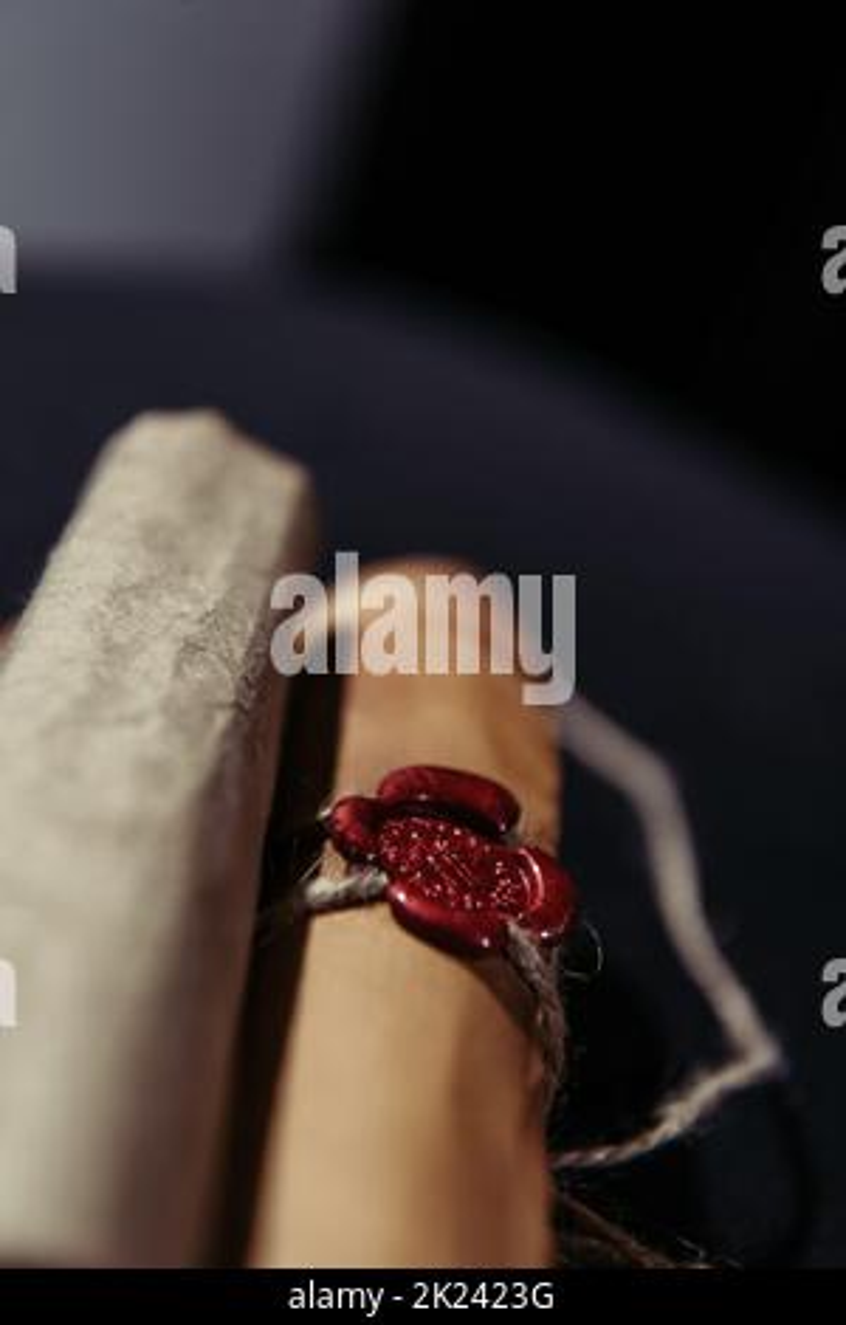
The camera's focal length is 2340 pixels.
**Question:** Guess the length of the red wax seal. [cm] Roughly is fine. Number only.
**Answer:** 3

**Question:** How far from the camera would you say the red wax seal is? [cm] Roughly is fine. Number only.
**Answer:** 26

